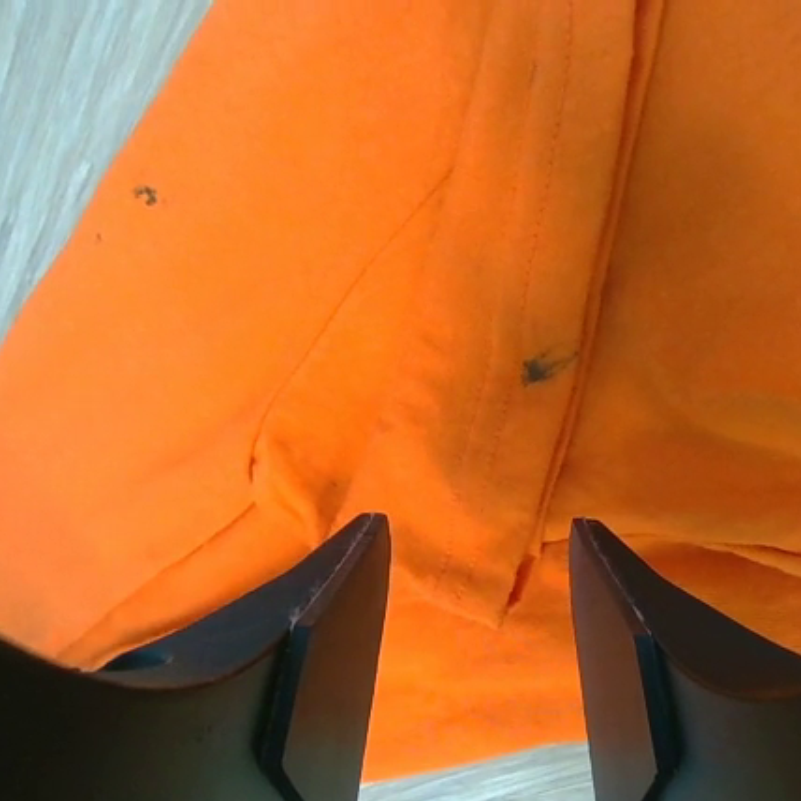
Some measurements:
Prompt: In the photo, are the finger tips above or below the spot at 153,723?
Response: Above.

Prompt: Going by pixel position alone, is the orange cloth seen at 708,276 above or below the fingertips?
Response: Above.

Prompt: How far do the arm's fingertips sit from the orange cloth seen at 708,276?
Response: 67 millimeters.

